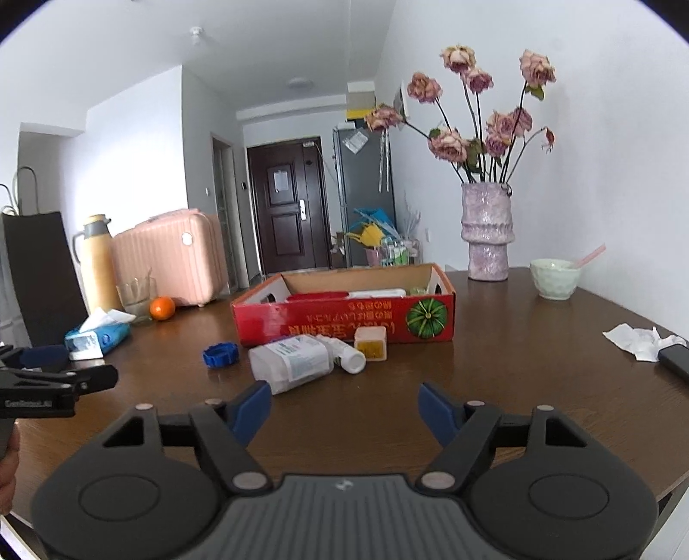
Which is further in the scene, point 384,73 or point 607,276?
point 384,73

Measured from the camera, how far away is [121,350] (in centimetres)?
52.1

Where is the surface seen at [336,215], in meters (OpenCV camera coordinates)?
(-0.160, -1.508, 4.923)

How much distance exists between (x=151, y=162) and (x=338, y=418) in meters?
3.315

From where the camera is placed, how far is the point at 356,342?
15.96 inches

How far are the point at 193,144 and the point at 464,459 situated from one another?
3.582m

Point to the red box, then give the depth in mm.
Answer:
[345,319], 452 mm

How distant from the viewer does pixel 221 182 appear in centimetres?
384.4

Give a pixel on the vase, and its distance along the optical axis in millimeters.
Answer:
(486, 232), 696 millimeters

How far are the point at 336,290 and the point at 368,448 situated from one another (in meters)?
0.447

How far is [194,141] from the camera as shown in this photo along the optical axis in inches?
108.75

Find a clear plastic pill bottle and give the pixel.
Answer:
(290, 363)

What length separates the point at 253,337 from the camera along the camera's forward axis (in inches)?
18.99

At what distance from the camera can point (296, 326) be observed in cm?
46.5

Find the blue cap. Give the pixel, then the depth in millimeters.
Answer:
(220,353), 434 millimeters

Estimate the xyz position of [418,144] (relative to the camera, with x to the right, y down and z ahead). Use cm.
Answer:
(50.5, -115.6, 197.9)

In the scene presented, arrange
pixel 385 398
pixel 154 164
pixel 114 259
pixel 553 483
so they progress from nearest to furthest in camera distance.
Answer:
1. pixel 553 483
2. pixel 385 398
3. pixel 114 259
4. pixel 154 164

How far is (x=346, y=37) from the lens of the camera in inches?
87.03

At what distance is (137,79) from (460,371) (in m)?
3.819

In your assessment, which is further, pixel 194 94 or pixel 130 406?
pixel 194 94

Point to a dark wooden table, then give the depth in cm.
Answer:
(495, 345), 41.3 cm

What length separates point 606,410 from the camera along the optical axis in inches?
9.27
